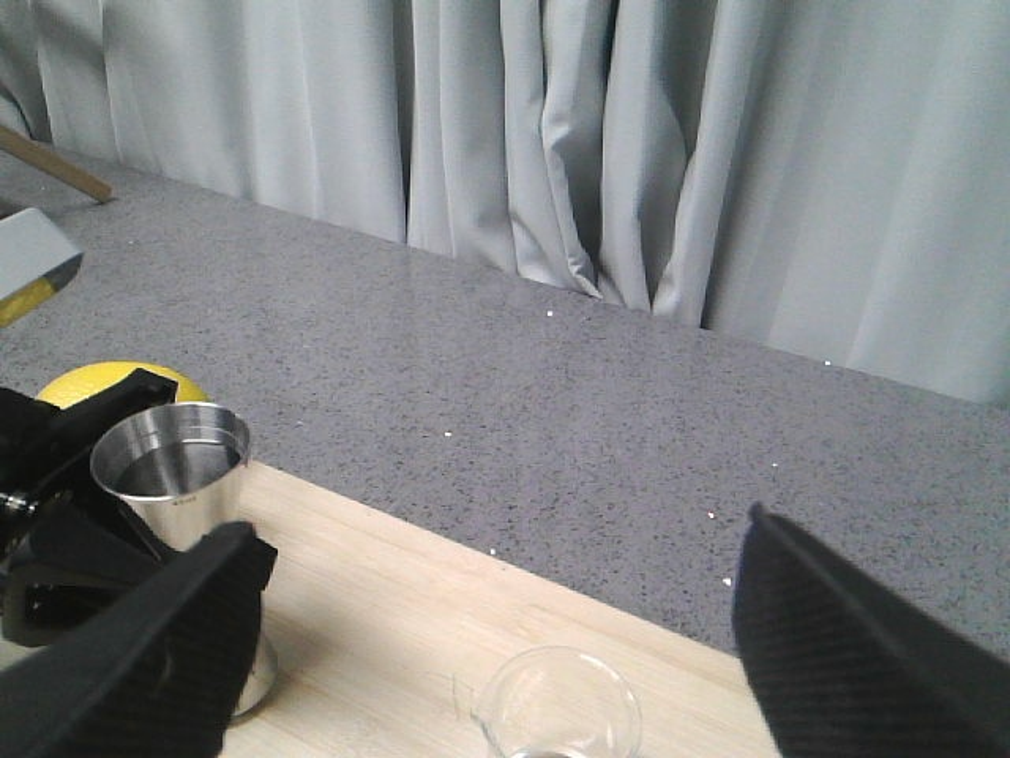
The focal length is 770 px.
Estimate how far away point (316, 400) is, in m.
0.51
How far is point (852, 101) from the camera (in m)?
0.53
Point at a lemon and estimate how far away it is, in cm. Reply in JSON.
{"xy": [92, 378], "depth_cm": 37.7}
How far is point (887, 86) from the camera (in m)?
0.51
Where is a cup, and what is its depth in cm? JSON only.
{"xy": [556, 701], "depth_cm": 30.9}
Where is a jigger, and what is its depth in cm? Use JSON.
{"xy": [174, 458], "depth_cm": 26.2}
